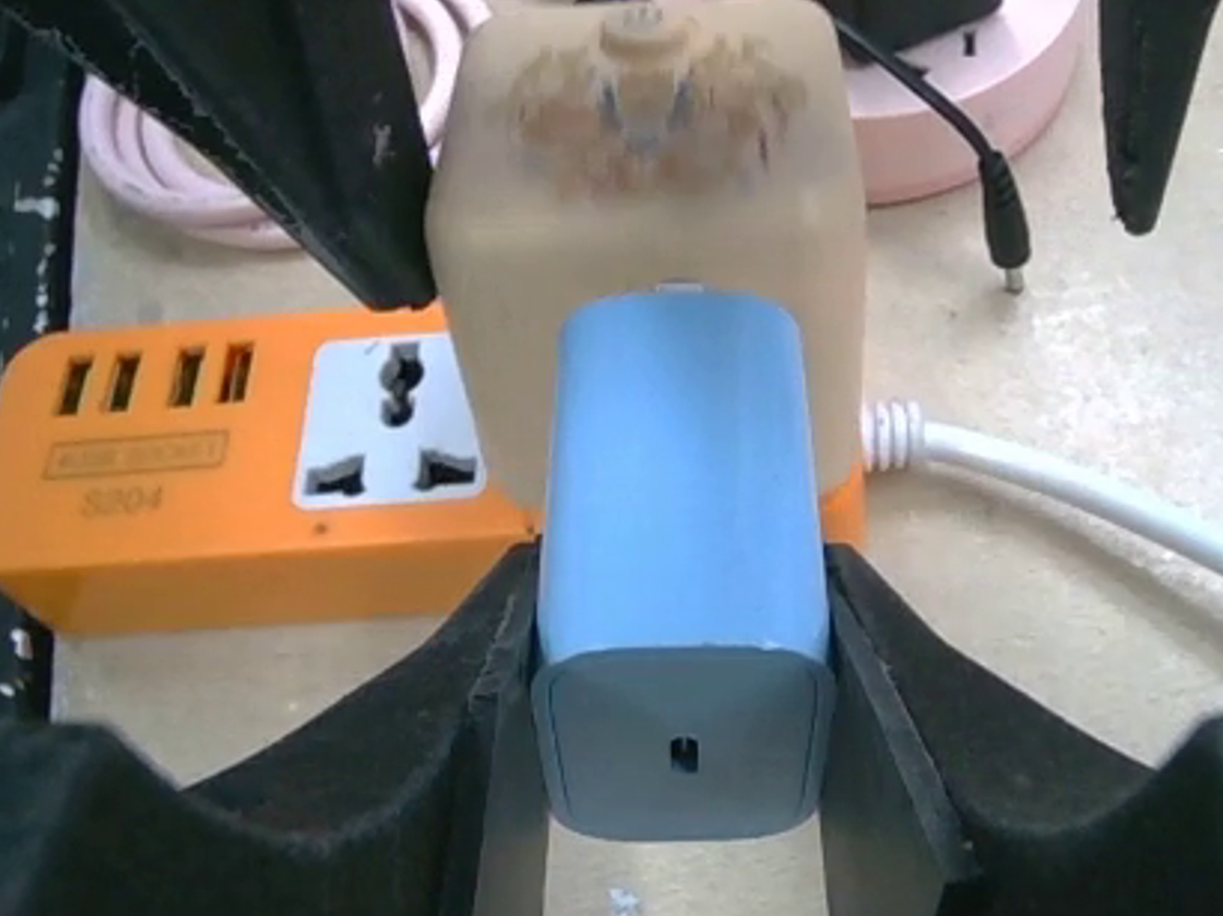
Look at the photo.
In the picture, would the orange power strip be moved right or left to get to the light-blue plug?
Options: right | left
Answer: right
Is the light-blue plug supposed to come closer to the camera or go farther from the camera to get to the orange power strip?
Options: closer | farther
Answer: farther
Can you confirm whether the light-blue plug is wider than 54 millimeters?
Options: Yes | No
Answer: No
